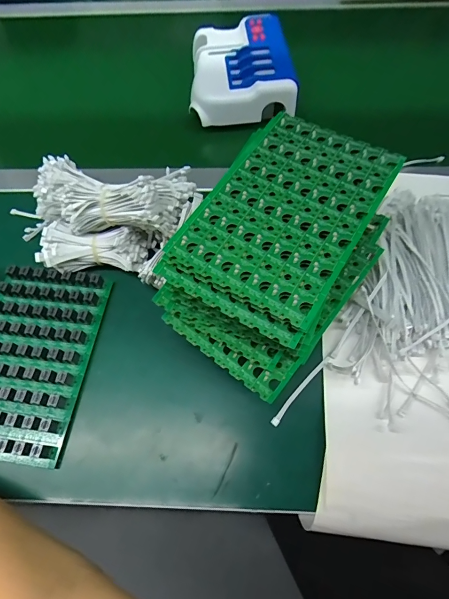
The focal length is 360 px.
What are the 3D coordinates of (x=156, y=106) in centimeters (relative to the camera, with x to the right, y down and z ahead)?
(-19.2, -54.2, 100.5)

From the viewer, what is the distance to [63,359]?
0.35 metres

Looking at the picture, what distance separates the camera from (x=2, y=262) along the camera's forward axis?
428 millimetres

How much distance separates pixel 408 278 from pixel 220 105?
0.33 m

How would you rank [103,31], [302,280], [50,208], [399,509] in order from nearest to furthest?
1. [302,280]
2. [399,509]
3. [50,208]
4. [103,31]

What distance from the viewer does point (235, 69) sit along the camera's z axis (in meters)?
0.51

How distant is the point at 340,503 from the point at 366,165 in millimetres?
281

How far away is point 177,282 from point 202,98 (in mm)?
336

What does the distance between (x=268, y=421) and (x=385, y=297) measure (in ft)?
0.55

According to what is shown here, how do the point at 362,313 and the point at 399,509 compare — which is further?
the point at 362,313

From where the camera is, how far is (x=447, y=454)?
12.09 inches

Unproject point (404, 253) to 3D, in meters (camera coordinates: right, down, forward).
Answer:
(0.192, -0.049, 0.382)

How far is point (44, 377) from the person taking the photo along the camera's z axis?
34.0cm

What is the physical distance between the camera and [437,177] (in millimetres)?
445

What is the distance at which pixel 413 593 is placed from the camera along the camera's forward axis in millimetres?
436

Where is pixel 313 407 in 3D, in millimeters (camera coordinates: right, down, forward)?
(82, 100, 332)

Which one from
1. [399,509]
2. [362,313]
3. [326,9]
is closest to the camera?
[399,509]

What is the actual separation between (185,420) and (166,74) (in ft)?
2.98

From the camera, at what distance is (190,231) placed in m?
0.28

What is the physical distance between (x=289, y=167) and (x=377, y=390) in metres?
0.22

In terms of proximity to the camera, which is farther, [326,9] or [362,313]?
[326,9]

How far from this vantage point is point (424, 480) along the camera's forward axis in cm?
30.0

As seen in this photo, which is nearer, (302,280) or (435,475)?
(302,280)
